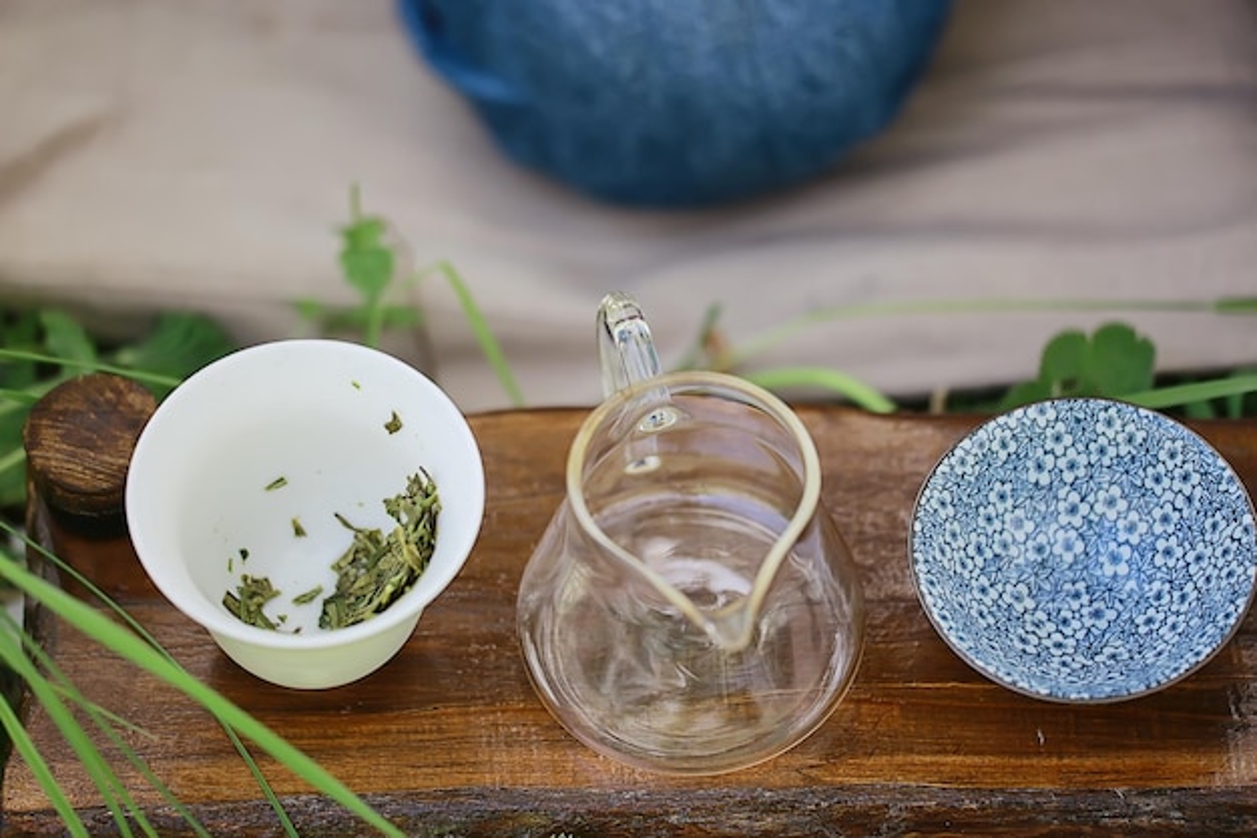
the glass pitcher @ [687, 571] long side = 12.5 cm
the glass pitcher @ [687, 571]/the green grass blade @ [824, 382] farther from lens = the green grass blade
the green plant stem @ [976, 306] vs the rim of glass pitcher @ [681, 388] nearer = the rim of glass pitcher
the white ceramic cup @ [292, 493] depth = 65.1 cm
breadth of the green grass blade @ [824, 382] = 0.7 cm
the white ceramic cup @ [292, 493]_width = 8.8 cm
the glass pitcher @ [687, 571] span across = 8.6 cm
